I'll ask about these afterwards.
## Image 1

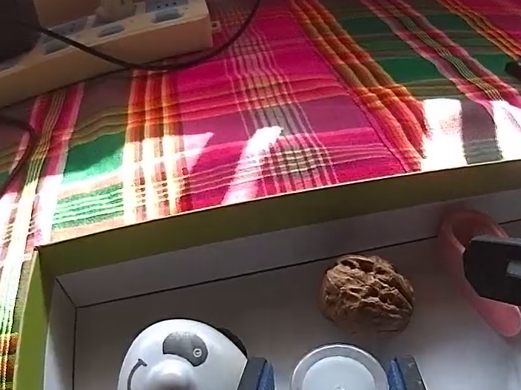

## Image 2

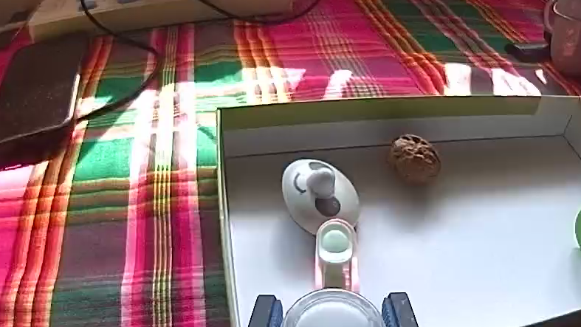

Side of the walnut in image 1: right.
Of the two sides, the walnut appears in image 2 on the right.
